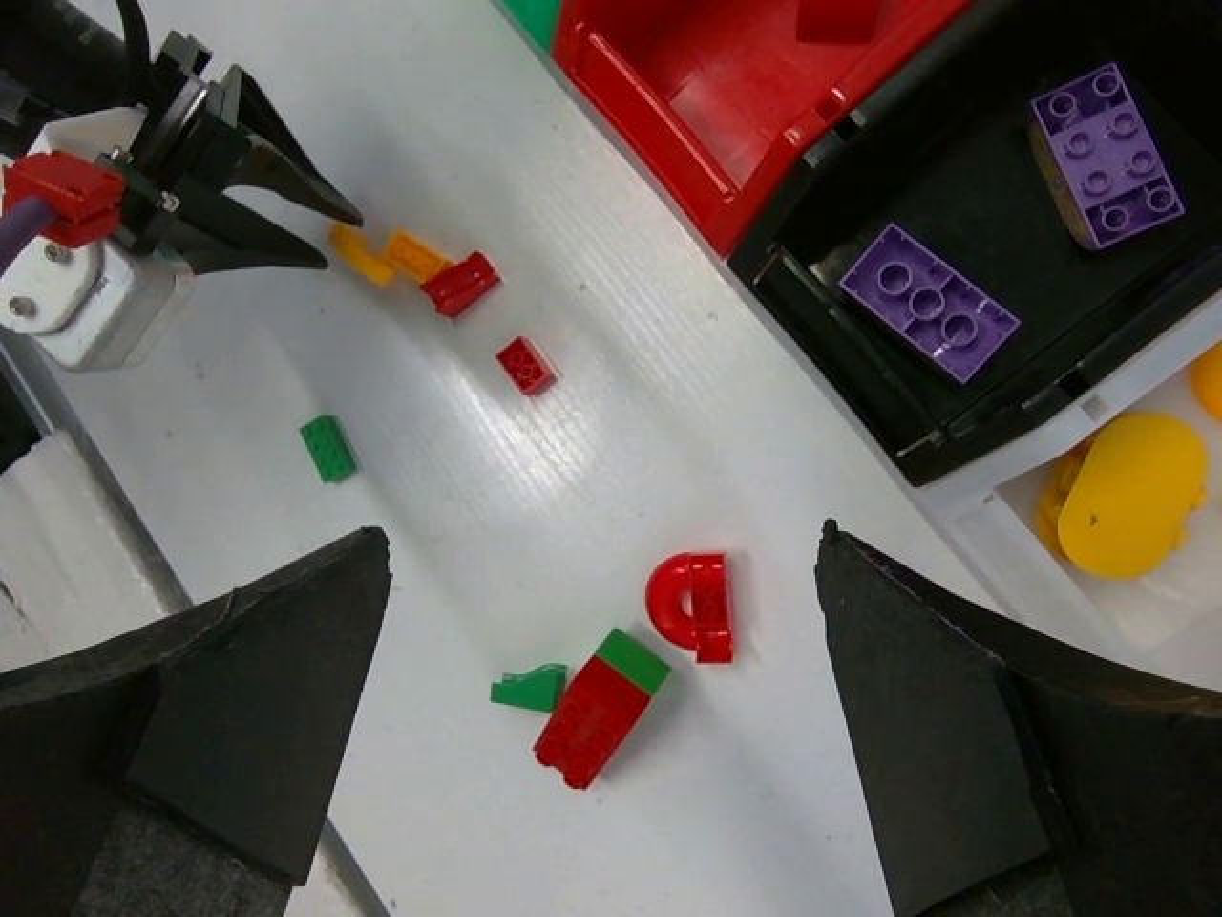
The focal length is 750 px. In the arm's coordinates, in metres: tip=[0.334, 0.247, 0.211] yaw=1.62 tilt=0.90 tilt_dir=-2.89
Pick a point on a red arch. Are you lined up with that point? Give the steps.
Red arch: pixel (692, 602)
Going straight down, the gripper lands at: (724, 494)
Offset right in the image ≈ -0.011 m
Offset up in the image ≈ -0.047 m
Image right, in the arm's axes = (cos(yaw), sin(yaw)) = (cos(1.62), sin(1.62)) = (-0.049, 0.999)
Image up, in the arm's axes = (-sin(yaw), cos(yaw)) = (-0.999, -0.049)
Move = offset right × image right + offset up × image up = -0.011 × (-0.049, 0.999) + (-0.047) × (-0.999, -0.049) = (0.047, -0.009) m
Target = tip + move = (0.334, 0.247) + (0.047, -0.009) = (0.381, 0.238) m
Length of the move = √(0.047² + (-0.009)²) = 0.048 m
Lined up (within 0.02 m)? 0.048 ≥ 0.02, so no
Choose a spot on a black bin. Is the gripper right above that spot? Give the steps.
Black bin: pixel (900, 411)
Going straight down, the gripper lands at: (724, 494)
Offset right in the image ≈ 0.072 m
Offset up in the image ≈ 0.036 m
Image right, in the arm's axes = (cos(yaw), sin(yaw)) = (cos(1.62), sin(1.62)) = (-0.049, 0.999)
Image up, in the arm's axes = (-sin(yaw), cos(yaw)) = (-0.999, -0.049)
Move = offset right × image right + offset up × image up = 0.072 × (-0.049, 0.999) + 0.036 × (-0.999, -0.049) = (-0.039, 0.070) m
Target = tip + move = (0.334, 0.247) + (-0.039, 0.070) = (0.295, 0.317) m
Length of the move = √((-0.039)² + 0.070²) = 0.080 m
Lined up (within 0.02 m)? 0.080 ≥ 0.02, so no
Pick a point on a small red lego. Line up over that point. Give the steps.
Small red lego: pixel (526, 363)
Going straight down, the gripper lands at: (724, 494)
Offset right in the image ≈ -0.092 m
Offset up in the image ≈ 0.061 m
Image right, in the arm's axes = (cos(yaw), sin(yaw)) = (cos(1.62), sin(1.62)) = (-0.049, 0.999)
Image up, in the arm's axes = (-sin(yaw), cos(yaw)) = (-0.999, -0.049)
Move = offset right × image right + offset up × image up = -0.092 × (-0.049, 0.999) + 0.061 × (-0.999, -0.049) = (-0.056, -0.095) m
Target = tip + move = (0.334, 0.247) + (-0.056, -0.095) = (0.278, 0.152) m
Length of the move = √((-0.056)² + (-0.095)²) = 0.110 m
Lined up to begin with (within 0.02 m)? 0.110 ≥ 0.02, so no
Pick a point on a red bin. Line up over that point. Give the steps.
Red bin: pixel (650, 96)
Going straight down, the gripper lands at: (724, 494)
Offset right in the image ≈ -0.024 m
Offset up in the image ≈ 0.161 m
Image right, in the arm's axes = (cos(yaw), sin(yaw)) = (cos(1.62), sin(1.62)) = (-0.049, 0.999)
Image up, in the arm's axes = (-sin(yaw), cos(yaw)) = (-0.999, -0.049)
Move = offset right × image right + offset up × image up = -0.024 × (-0.049, 0.999) + 0.161 × (-0.999, -0.049) = (-0.160, -0.032) m
Target = tip + move = (0.334, 0.247) + (-0.160, -0.032) = (0.174, 0.215) m
Length of the move = √((-0.160)² + (-0.032)²) = 0.163 m
Lined up to begin with (within 0.02 m)? 0.163 ≥ 0.02, so no
